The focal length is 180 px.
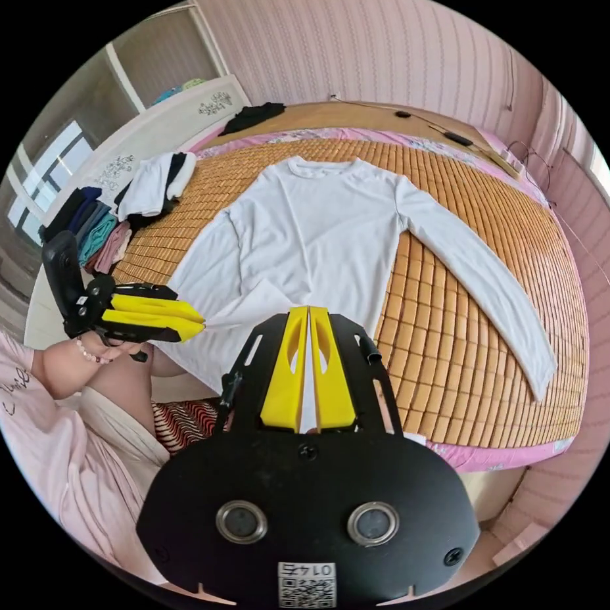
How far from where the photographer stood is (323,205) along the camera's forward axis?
38.5 centimetres

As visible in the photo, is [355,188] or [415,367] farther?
[355,188]

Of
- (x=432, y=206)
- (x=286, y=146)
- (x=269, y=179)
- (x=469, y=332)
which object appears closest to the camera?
(x=469, y=332)

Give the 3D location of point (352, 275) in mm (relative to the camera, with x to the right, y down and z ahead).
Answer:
(79, -49, 299)

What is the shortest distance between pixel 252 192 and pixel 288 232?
0.749 ft

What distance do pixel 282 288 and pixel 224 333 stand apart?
129 mm

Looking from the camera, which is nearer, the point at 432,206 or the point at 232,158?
the point at 432,206

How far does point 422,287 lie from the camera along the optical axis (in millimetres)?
268

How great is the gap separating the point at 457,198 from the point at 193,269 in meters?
0.69

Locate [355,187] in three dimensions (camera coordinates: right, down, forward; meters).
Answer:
(0.124, -0.294, 0.395)

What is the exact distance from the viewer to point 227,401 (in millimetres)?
62

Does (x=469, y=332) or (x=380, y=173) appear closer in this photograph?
(x=469, y=332)

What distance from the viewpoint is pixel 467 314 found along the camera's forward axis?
0.23 m

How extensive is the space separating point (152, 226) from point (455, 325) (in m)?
0.98

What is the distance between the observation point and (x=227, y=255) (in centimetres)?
38.0

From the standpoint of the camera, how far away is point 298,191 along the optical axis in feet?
1.40

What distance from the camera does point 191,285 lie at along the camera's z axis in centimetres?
36.7

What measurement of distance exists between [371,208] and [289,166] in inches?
12.26

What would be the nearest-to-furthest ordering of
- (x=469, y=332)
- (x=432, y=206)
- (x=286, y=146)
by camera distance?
1. (x=469, y=332)
2. (x=432, y=206)
3. (x=286, y=146)

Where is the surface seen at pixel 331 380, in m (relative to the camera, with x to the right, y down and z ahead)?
(0.011, 0.031, 0.070)

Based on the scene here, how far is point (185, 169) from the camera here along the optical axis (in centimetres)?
54.4

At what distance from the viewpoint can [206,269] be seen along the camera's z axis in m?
0.38

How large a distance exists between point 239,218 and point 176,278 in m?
0.22
